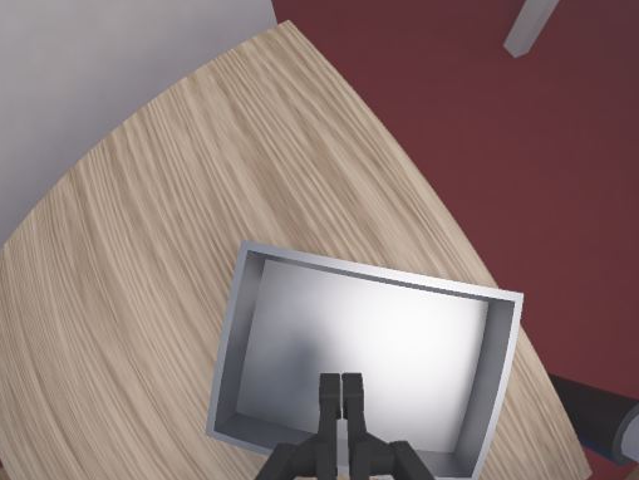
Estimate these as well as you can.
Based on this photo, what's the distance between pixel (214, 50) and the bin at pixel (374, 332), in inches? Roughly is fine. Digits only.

19

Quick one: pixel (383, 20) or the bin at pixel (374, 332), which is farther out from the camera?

pixel (383, 20)

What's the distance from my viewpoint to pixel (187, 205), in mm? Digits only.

338

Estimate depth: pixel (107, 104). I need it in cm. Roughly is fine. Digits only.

42

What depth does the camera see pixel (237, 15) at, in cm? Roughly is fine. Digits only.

42

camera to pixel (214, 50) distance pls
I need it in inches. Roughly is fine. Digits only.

18

